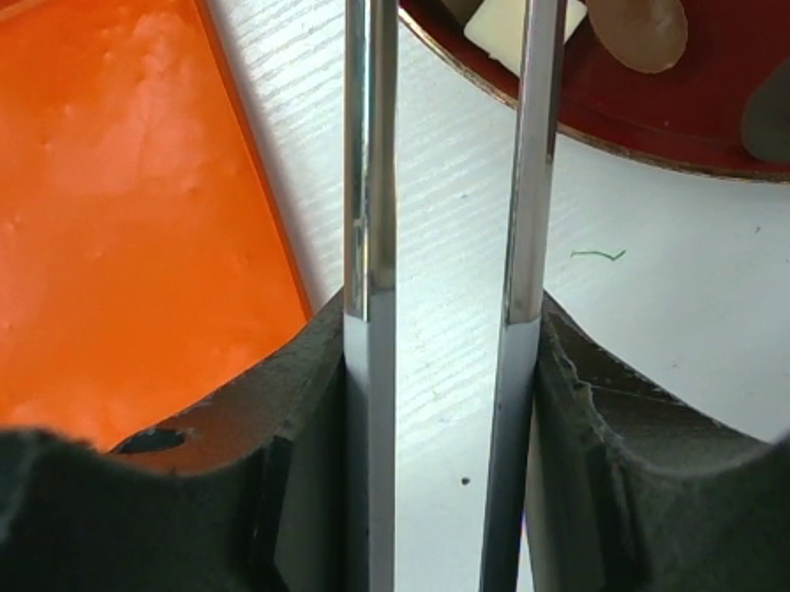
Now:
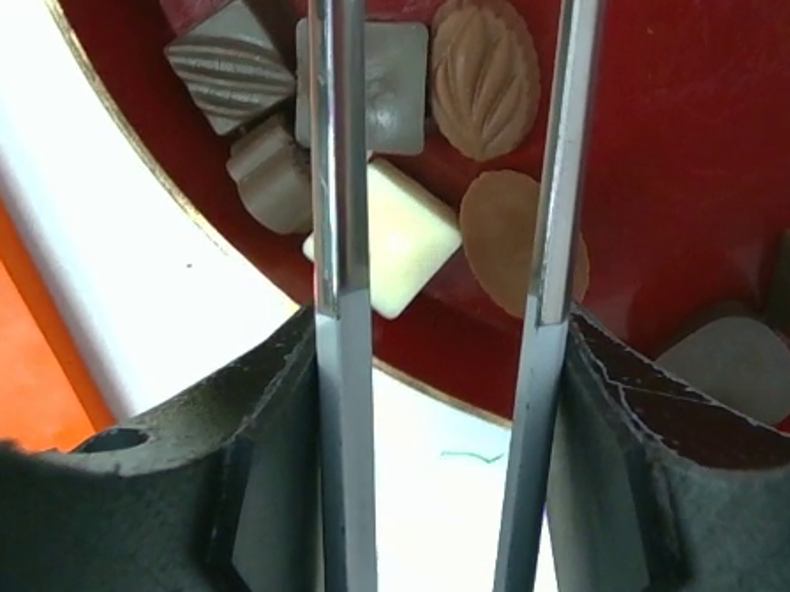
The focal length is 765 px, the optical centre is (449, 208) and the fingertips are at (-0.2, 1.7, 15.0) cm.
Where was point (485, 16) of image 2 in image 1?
out of view
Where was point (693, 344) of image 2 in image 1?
[782, 74]
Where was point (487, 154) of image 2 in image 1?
out of view
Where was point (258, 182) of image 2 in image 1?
out of view
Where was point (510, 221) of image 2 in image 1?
out of view
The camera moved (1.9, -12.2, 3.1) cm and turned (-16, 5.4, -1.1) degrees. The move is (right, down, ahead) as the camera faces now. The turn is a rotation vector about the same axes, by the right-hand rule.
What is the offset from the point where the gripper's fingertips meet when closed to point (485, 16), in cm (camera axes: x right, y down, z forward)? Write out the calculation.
Match in image 1: out of view, so can't triangulate
Depth by eye: about 15.2 cm
Right of the camera = (x - centre x) * depth / focal length = (485 - 449) * 15.2 / 765 = 0.7 cm
Down from the camera = (y - centre y) * depth / focal length = (16 - 208) * 15.2 / 765 = -3.8 cm
Offset = (right, down, depth) - fingertips = (0.7, -3.8, 15.2) - (-0.2, 1.7, 15.0) = (0.9, -5.5, 0.2) cm
Between the fingers? no
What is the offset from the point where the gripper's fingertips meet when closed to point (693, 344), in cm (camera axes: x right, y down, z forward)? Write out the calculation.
Match in image 1: (782, 74)
Lens distortion: small
Corrected for the turn = (782, 74) rotated by (16, -5.4, 1.1) degrees = (730, -148)
Shift in y = -148 - 344 = -492 px
Pixels from centre = -148 - 208 = -356 px
Depth = (focal length * move down - pixels from centre * move ahead) / shift = (765 * (-12.2) - (-356) * 3.1) / (-492) = (-9333 - (-1103.6)) / (-492) = -8229.4 / (-492) = 16.7 cm
Right of the camera = (x - centre x) * depth / focal length = (693 - 449) * 16.7 / 765 = 5.3 cm
Down from the camera = (y - centre y) * depth / focal length = (344 - 208) * 16.7 / 765 = 3.0 cm
Offset = (right, down, depth) - fingertips = (5.3, 3.0, 16.7) - (-0.2, 1.7, 15.0) = (5.5, 1.3, 1.7) cm
Between the fingers? no
